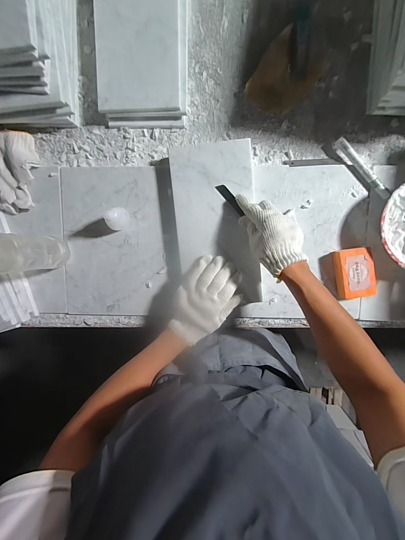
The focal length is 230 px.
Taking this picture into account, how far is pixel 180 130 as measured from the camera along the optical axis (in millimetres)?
455

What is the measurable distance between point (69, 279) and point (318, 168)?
0.552 meters

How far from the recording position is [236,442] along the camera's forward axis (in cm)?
17.8

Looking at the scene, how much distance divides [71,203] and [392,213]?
24.01 inches

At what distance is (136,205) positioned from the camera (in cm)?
46.2

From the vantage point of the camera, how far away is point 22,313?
1.497 ft

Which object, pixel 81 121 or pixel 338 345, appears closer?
pixel 338 345

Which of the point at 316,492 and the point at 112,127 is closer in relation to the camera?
the point at 316,492

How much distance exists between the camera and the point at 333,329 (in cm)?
31.1

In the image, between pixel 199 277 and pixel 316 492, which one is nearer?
pixel 316 492

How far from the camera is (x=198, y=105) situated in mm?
450

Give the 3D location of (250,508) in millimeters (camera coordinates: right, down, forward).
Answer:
(30, 150, 142)

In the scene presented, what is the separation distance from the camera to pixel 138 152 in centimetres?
46.2

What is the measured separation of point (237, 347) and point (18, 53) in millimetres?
535

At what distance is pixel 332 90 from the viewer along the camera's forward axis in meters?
0.439

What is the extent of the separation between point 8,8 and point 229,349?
57.7cm

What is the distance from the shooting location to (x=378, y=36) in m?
0.422

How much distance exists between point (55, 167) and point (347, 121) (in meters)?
0.590

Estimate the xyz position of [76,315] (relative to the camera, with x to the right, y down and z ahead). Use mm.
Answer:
(-276, 100, 496)

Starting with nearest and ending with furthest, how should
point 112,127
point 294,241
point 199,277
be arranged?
point 294,241, point 199,277, point 112,127

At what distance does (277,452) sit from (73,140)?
1.946 ft

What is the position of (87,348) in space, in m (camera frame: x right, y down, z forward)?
(-0.906, 0.623, 1.793)

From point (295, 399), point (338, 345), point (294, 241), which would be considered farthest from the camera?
point (294, 241)
